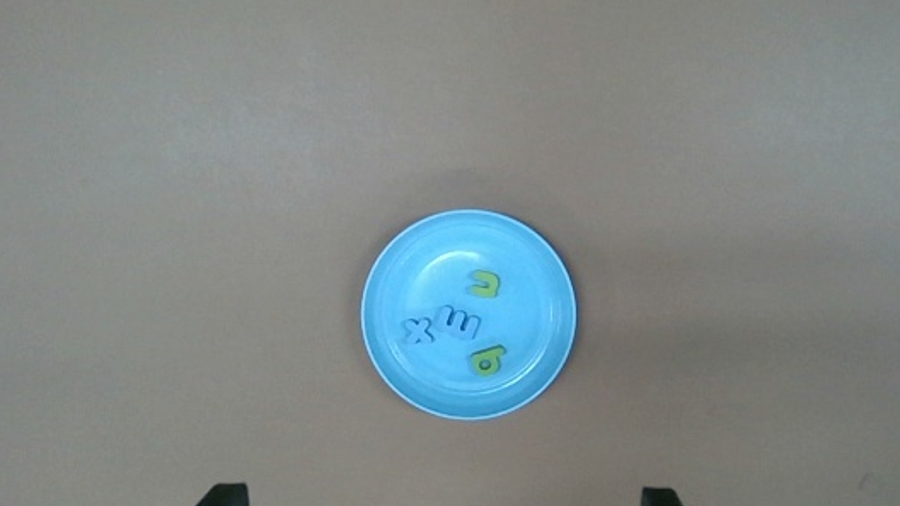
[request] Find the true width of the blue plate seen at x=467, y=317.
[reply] About 19.9 cm.
